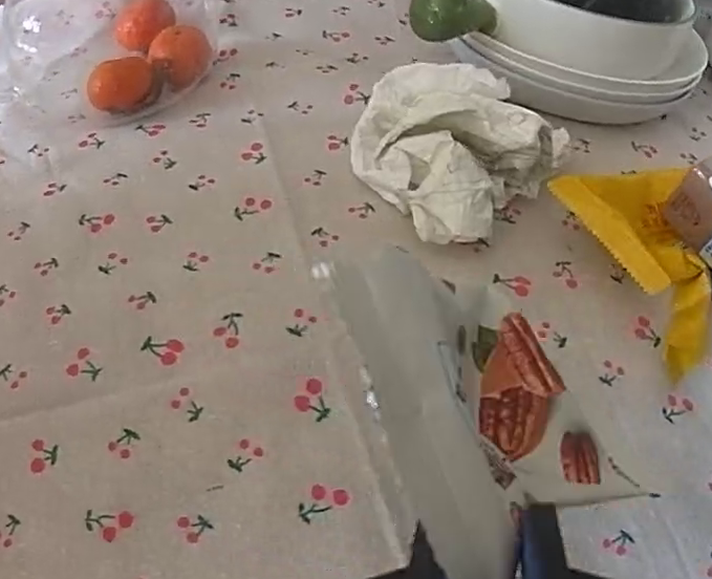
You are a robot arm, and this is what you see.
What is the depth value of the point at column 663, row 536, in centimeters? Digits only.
21
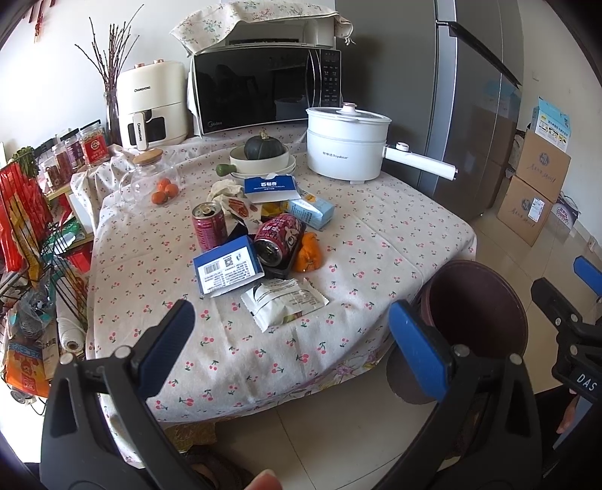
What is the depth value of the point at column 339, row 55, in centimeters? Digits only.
55
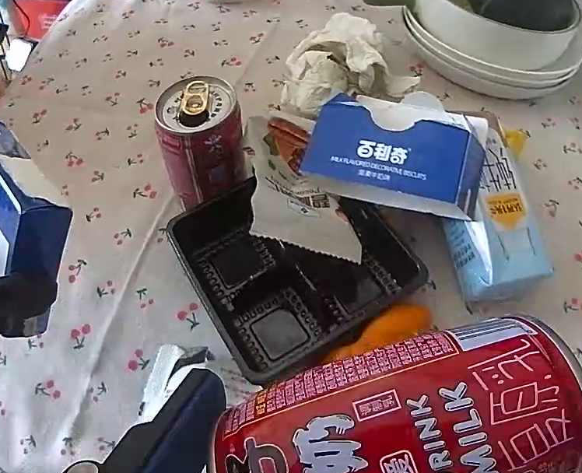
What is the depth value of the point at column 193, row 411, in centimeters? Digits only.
10
